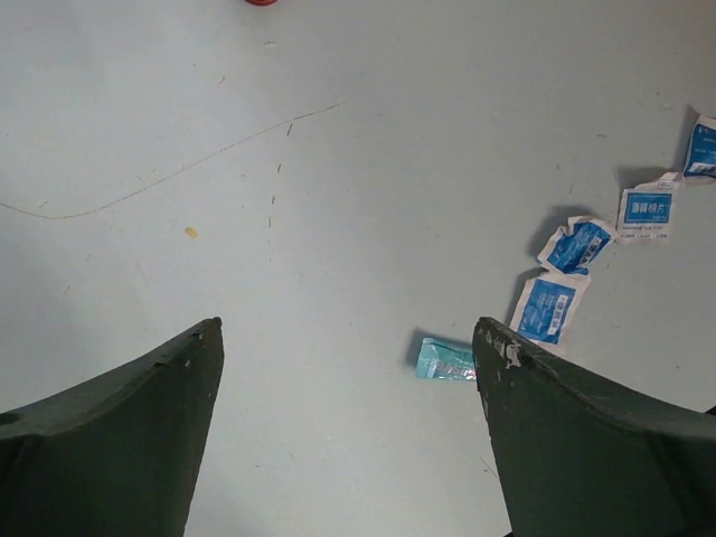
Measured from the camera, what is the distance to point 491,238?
28.5 cm

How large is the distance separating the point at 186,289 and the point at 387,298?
0.107m

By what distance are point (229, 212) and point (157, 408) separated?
148 millimetres

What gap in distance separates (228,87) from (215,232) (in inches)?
2.67

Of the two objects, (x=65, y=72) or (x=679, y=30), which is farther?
(x=679, y=30)

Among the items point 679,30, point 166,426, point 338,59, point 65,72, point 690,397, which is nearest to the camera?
point 166,426

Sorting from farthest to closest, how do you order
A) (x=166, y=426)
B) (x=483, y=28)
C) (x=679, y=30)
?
(x=679, y=30) → (x=483, y=28) → (x=166, y=426)

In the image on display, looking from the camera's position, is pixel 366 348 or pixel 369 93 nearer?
pixel 369 93

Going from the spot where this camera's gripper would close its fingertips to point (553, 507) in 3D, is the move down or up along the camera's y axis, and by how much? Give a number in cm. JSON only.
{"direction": "down", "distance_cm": 2.6}

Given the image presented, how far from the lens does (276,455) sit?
0.268m

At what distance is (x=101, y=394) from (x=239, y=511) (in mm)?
215

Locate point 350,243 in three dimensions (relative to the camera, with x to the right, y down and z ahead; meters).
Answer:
(-0.004, -0.013, 0.257)

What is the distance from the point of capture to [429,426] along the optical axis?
297 mm

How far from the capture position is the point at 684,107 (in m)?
0.313

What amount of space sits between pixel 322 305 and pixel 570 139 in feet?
0.584

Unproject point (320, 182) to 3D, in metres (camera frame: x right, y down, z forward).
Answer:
(-0.019, -0.044, 0.245)

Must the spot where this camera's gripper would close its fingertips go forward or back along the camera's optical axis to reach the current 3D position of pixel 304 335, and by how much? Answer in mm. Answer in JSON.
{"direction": "forward", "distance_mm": 110}

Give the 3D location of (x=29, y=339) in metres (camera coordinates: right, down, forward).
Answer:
(-0.150, 0.032, 0.216)

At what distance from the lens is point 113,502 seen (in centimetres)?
8.0

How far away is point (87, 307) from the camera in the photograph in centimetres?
22.1

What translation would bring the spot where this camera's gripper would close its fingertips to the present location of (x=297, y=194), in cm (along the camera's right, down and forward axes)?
(-2.7, -5.7, 9.3)

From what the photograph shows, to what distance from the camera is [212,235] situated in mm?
233

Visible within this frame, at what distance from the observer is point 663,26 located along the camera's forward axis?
0.967ft

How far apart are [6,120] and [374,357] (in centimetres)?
20.8

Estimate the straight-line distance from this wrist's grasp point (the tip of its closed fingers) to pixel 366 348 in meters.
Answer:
0.127

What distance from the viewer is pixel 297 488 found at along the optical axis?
27.7 cm
